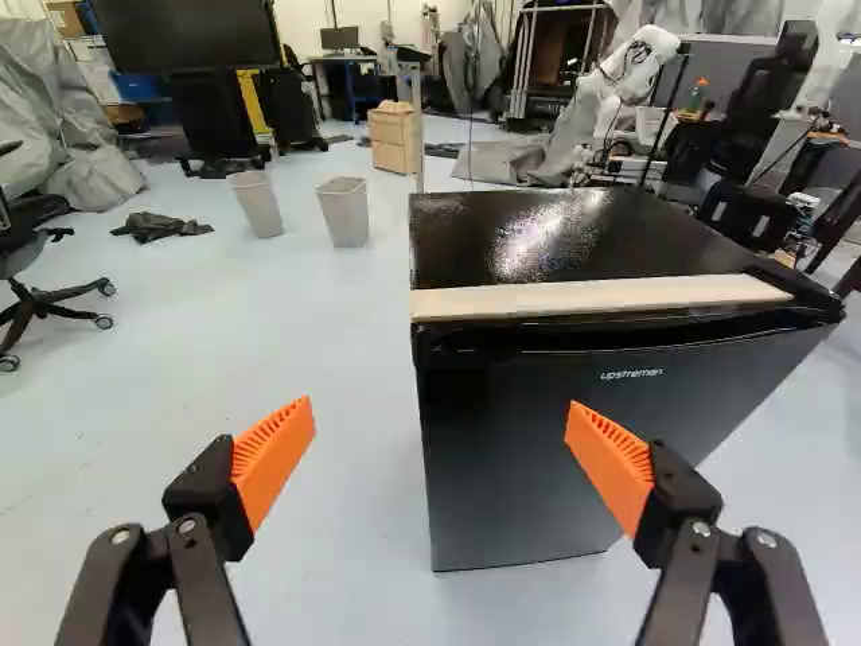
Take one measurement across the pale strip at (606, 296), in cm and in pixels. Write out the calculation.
Real size ≈ 42.9 cm
Edges: (409, 306), (778, 288)
Size in the image = √((778 - 409)² + (306 - 288)²) = 369 px
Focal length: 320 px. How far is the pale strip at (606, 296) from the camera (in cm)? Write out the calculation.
Depth = focal length × real size / size in the image = 320 × 42.9 / 369 = 37.2 cm
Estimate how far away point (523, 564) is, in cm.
83.7
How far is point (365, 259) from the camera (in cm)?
205.7
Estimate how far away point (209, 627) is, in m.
0.07
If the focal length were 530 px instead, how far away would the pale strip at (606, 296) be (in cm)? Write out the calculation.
Depth = focal length × real size / size in the image = 530 × 42.9 / 369 = 61.6 cm
